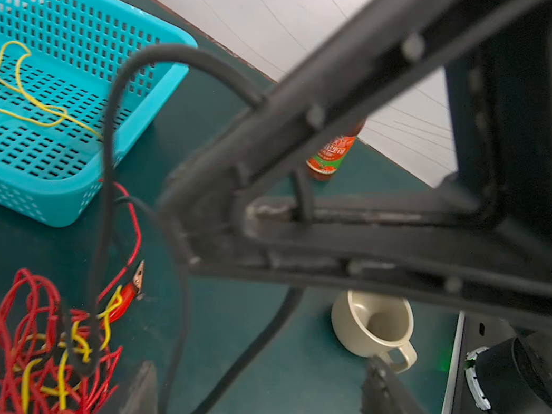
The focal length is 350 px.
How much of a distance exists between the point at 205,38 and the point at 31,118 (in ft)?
1.06

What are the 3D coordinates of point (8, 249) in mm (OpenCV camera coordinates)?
(-236, 35, 303)

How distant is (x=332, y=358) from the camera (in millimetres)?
354

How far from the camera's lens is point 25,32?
41.8cm

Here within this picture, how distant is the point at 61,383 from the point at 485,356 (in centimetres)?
36.6

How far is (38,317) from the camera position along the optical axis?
0.28 m

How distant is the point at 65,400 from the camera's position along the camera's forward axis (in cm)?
23.2

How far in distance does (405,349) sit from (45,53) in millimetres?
519

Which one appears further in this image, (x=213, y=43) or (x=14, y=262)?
(x=213, y=43)

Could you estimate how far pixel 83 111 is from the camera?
412 mm

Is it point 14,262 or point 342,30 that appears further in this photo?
point 14,262

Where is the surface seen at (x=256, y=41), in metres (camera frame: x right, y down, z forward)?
(-0.038, -0.288, 0.637)

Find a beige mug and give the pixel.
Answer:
(376, 323)

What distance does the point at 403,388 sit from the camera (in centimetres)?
8.3

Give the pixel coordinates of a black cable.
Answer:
(108, 160)

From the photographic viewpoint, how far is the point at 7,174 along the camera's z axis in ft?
0.76

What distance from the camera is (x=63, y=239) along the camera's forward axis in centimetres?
32.5

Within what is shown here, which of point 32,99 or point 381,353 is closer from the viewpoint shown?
point 381,353
